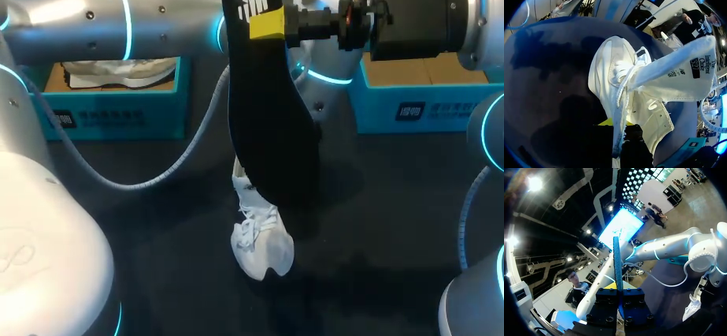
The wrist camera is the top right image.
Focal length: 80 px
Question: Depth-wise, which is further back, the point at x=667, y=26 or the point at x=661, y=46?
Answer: the point at x=667, y=26

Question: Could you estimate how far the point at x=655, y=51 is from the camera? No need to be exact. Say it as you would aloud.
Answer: thirty-three centimetres

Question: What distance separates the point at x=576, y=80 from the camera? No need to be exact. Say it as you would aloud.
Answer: seventeen centimetres

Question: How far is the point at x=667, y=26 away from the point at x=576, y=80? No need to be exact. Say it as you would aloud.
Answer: three hundred three centimetres

